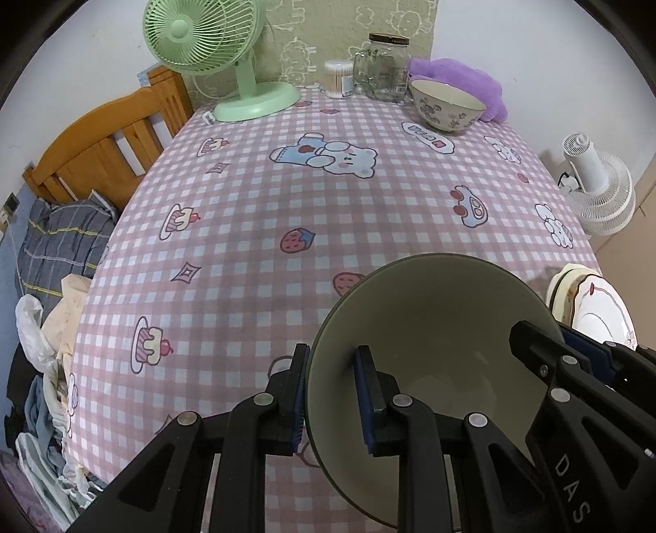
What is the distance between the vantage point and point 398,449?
64mm

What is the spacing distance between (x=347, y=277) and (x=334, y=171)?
13.9 centimetres

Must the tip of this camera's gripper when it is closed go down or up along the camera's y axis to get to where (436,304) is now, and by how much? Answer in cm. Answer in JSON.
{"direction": "up", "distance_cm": 2.5}

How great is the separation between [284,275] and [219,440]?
15.7cm

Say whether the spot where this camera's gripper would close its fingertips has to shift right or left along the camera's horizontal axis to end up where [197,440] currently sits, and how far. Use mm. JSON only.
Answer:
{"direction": "left", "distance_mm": 39}

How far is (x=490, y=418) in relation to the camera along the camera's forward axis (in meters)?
0.111

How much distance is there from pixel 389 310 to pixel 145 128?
0.741 meters

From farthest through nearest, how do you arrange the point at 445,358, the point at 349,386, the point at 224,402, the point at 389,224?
the point at 389,224
the point at 224,402
the point at 445,358
the point at 349,386

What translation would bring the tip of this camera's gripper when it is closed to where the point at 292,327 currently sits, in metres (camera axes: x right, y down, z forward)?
(-0.029, -0.004, 0.058)

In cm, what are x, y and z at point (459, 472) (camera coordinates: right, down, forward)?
(3.9, 5.6, 5.3)

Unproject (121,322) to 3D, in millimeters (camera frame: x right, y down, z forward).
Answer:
(-211, 36, 187)

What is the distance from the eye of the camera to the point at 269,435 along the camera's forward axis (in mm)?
65

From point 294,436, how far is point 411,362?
3.60 inches

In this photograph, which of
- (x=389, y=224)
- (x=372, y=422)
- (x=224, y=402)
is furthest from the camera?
(x=389, y=224)

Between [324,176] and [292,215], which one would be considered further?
[324,176]

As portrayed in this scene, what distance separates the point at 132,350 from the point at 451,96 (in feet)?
1.851

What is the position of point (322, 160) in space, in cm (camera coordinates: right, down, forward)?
(-0.9, -15.3, 27.8)

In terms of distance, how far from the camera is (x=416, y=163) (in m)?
0.278

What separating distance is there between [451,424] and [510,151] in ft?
1.556

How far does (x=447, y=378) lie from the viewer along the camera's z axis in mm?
135

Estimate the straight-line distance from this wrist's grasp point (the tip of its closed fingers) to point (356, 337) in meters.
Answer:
0.023

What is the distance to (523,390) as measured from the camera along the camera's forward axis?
0.099 meters

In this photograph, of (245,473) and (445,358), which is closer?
(245,473)

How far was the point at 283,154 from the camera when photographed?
286 millimetres

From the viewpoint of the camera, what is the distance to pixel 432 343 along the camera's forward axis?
0.135 meters

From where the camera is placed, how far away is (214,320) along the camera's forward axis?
0.626 ft

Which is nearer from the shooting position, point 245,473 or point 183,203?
point 245,473
